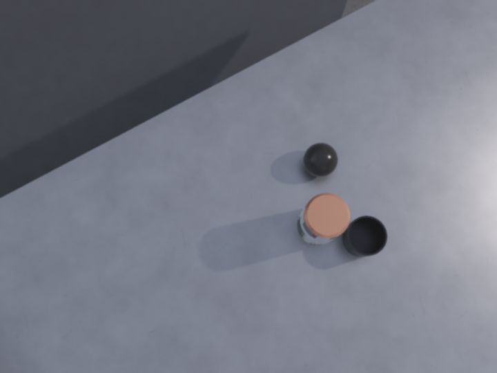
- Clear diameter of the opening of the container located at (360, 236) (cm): 5.7 cm
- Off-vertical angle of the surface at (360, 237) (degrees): 90°
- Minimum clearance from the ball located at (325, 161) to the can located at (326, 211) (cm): 4.4 cm
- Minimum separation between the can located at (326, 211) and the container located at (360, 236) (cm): 1.0 cm
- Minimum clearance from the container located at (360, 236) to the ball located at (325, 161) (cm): 8.4 cm
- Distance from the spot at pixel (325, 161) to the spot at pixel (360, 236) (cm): 13.9 cm
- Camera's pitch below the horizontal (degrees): 78°
